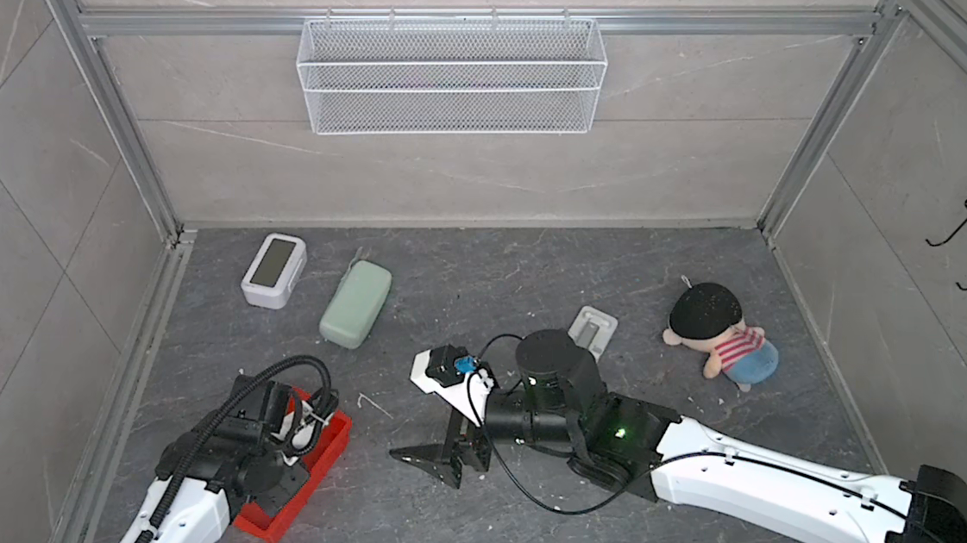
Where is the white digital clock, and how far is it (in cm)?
(278, 265), 111.6 cm
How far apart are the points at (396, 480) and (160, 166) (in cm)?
72.4
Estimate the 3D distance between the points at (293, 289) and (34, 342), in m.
0.40
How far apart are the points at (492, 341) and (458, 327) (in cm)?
47.1
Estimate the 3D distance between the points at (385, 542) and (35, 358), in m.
0.54
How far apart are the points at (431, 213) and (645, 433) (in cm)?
76.4
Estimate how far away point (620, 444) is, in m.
0.57
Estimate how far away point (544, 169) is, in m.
1.17
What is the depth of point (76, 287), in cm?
96.3
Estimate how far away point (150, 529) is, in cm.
49.2
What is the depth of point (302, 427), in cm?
73.7
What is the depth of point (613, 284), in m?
1.15
